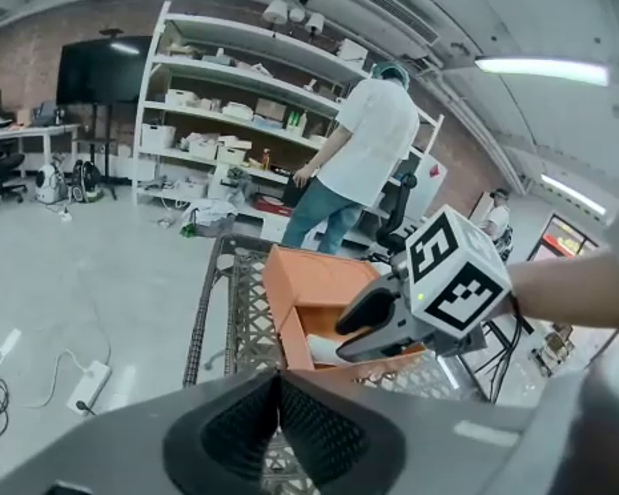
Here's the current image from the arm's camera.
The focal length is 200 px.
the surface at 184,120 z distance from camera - 1.89m
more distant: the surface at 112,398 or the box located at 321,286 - the surface at 112,398
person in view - yes
